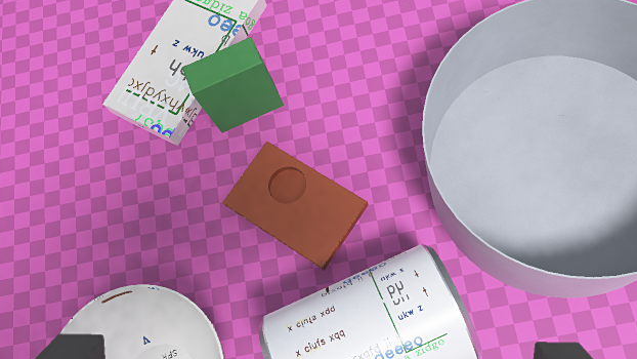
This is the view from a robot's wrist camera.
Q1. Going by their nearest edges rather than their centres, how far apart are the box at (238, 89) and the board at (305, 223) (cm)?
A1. 2.4

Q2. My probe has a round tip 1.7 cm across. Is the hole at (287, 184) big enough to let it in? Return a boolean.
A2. true

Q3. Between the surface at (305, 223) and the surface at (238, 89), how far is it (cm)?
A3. 9.9

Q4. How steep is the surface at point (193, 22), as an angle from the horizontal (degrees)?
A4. 0

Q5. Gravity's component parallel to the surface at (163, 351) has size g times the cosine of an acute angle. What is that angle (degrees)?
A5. 90

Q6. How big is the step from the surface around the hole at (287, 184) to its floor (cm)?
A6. 0.6

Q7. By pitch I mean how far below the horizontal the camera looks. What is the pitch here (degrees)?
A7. 68

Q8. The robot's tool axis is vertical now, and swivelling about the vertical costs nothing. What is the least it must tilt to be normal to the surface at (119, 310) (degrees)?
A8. 60

